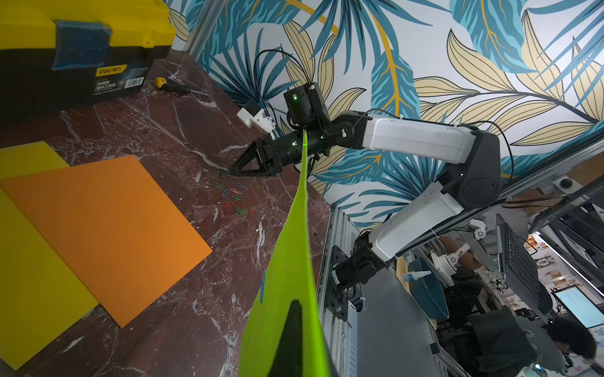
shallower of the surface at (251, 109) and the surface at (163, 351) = The surface at (163, 351).
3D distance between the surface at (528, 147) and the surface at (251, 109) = 0.80 metres.
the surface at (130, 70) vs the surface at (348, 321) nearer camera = The surface at (130, 70).
